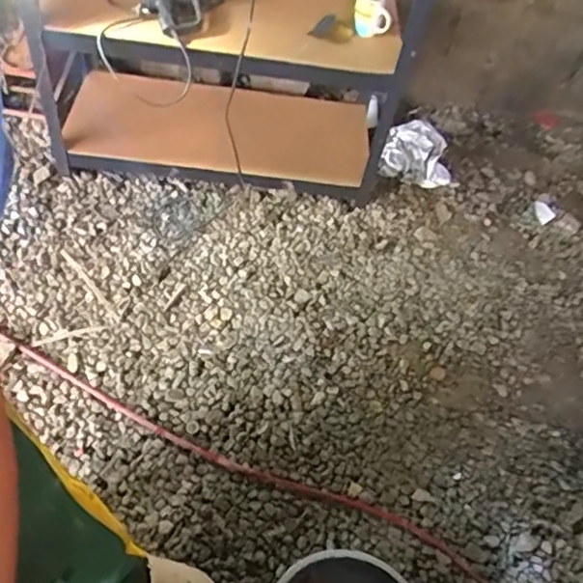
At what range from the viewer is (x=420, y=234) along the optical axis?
1.718 meters

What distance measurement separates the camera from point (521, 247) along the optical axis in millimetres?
1726

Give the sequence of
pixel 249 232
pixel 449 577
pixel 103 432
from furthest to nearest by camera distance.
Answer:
1. pixel 249 232
2. pixel 103 432
3. pixel 449 577

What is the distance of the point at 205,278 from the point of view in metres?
1.588

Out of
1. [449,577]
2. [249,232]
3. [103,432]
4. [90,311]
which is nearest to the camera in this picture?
[449,577]

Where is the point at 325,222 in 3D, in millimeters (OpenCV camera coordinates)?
(102, -206, 1748)

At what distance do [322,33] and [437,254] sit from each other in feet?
2.260

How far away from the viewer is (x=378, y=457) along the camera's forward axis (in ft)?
4.374

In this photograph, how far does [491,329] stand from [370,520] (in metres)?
0.606

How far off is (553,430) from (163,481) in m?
0.908

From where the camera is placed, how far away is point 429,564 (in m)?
1.198

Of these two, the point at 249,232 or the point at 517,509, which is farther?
the point at 249,232

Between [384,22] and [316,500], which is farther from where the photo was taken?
[384,22]

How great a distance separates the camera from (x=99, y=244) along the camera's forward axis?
162.4 centimetres

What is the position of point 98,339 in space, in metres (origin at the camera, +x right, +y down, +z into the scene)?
(-0.475, 0.118, 1.444)

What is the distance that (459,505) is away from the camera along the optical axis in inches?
50.03

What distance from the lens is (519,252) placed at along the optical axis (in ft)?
5.662

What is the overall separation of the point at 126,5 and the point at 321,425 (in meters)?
1.152

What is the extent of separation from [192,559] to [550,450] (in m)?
0.834

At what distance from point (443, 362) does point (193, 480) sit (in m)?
0.672

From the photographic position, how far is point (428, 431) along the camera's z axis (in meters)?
1.368

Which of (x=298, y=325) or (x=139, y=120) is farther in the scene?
(x=139, y=120)

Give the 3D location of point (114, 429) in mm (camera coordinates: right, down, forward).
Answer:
(-399, 310, 1321)
